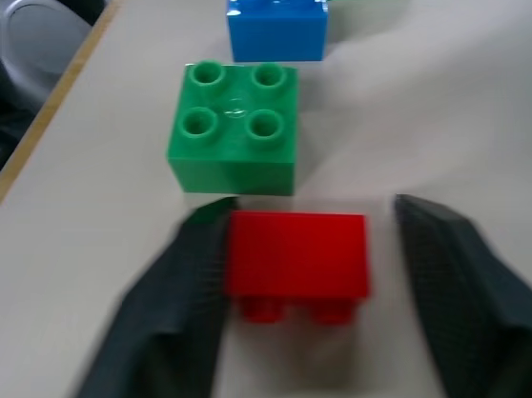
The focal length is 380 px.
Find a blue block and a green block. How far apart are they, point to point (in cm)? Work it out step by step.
Blue block: at (278, 23), depth ≈ 11.6 cm
Green block: at (234, 134), depth ≈ 9.3 cm
Offset across the image ≈ 3.9 cm
Depth offset = 11.6 − 9.3 = 2.3 cm
Straight-line distance = √(offset across the image² + depth offset²) = √(3.9² + 2.3²) = 4.5 cm
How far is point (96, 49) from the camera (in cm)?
13.5
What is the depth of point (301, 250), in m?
0.085
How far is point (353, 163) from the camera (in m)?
0.113
